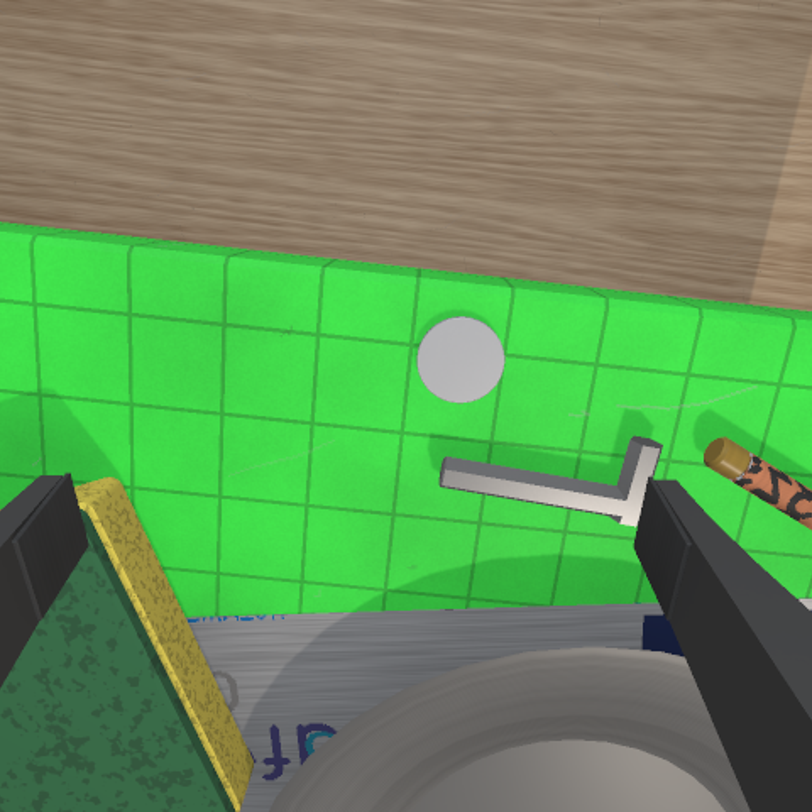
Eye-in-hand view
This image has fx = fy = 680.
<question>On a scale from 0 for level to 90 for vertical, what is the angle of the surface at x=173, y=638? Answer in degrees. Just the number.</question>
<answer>90</answer>
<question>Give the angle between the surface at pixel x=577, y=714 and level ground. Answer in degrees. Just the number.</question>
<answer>20</answer>
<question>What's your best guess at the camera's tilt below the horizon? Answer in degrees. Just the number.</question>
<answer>73</answer>
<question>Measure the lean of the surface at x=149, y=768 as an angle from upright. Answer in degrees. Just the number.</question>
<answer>90</answer>
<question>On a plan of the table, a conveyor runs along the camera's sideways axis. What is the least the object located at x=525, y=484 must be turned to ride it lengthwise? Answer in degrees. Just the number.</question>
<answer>10</answer>
